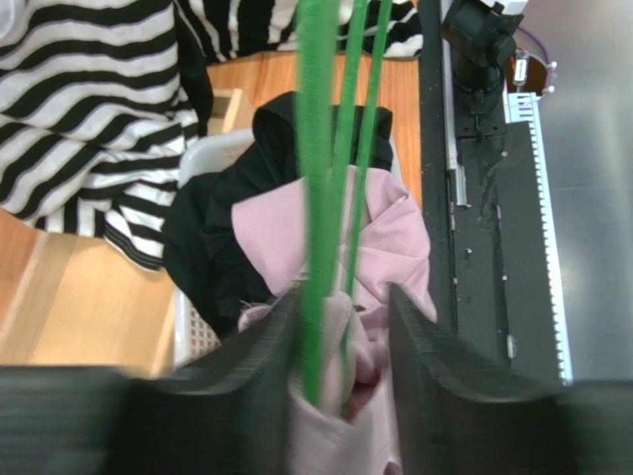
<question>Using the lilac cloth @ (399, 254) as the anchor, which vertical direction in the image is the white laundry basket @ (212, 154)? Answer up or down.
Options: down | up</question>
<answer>up</answer>
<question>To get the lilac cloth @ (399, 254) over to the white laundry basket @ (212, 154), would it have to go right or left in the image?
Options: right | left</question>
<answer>left</answer>
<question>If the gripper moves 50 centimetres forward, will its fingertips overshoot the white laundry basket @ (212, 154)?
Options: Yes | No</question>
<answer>Yes</answer>
